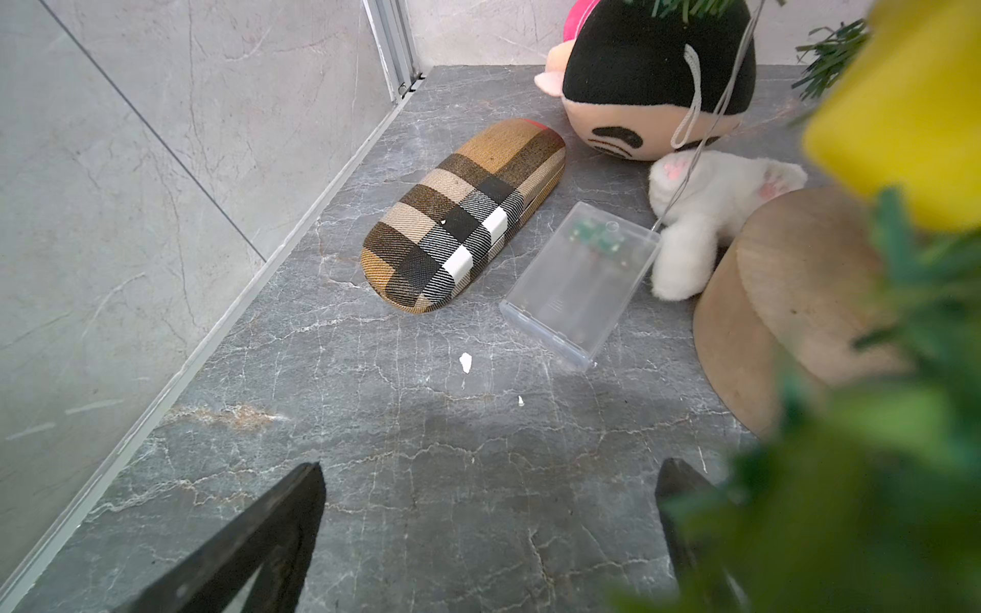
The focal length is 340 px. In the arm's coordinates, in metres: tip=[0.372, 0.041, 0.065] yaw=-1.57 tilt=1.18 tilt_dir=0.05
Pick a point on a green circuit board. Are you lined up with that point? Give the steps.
Green circuit board: at (594, 239)
Where the gripper would land, going straight down: (503, 521)
Error right in the picture ≈ 0.059 m
Error up in the picture ≈ 0.136 m
Picture right, in the arm's axes = (cos(yaw), sin(yaw)) = (cos(-1.57), sin(-1.57)) = (0.001, -1.000)
Picture up, in the arm's axes = (-sin(yaw), cos(yaw)) = (1.000, 0.001)
Move = error right · picture right + error up · picture up = 0.059 · (0.001, -1.000) + 0.136 · (1.000, 0.001) = (0.136, -0.059) m
New position = tip + move = (0.372, 0.041) + (0.136, -0.059) = (0.508, -0.018) m
Distance to move = √(0.136² + (-0.059)²) = 0.148 m
Lined up (within 0.02 m)? 0.148 ≥ 0.02, so no
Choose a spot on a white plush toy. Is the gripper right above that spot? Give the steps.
White plush toy: at (711, 212)
Where the gripper would land, going straight down: (503, 521)
Error right in the picture ≈ 0.113 m
Error up in the picture ≈ 0.121 m
Picture right, in the arm's axes = (cos(yaw), sin(yaw)) = (cos(-1.57), sin(-1.57)) = (0.001, -1.000)
Picture up, in the arm's axes = (-sin(yaw), cos(yaw)) = (1.000, 0.001)
Move = error right · picture right + error up · picture up = 0.113 · (0.001, -1.000) + 0.121 · (1.000, 0.001) = (0.121, -0.113) m
New position = tip + move = (0.372, 0.041) + (0.121, -0.113) = (0.493, -0.072) m
Distance to move = √(0.121² + (-0.113)²) = 0.166 m
Lined up (within 0.02 m)? 0.166 ≥ 0.02, so no
